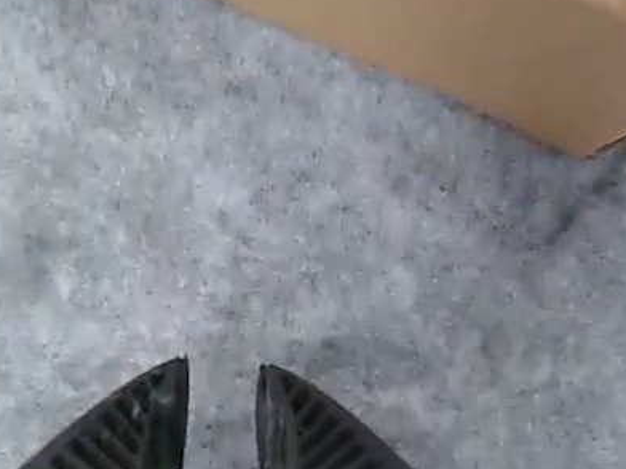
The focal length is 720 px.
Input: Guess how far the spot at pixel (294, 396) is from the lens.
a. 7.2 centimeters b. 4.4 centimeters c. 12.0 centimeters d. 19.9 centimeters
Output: c. 12.0 centimeters
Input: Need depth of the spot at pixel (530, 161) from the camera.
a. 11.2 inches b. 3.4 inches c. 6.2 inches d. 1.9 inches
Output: c. 6.2 inches
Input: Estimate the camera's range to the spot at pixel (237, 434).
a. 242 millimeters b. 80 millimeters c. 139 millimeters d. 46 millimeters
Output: c. 139 millimeters
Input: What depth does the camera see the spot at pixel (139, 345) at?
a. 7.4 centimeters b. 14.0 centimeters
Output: b. 14.0 centimeters
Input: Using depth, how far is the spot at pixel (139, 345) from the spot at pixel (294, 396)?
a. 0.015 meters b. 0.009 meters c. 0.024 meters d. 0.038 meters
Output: d. 0.038 meters
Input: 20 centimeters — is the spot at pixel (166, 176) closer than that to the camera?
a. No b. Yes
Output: b. Yes
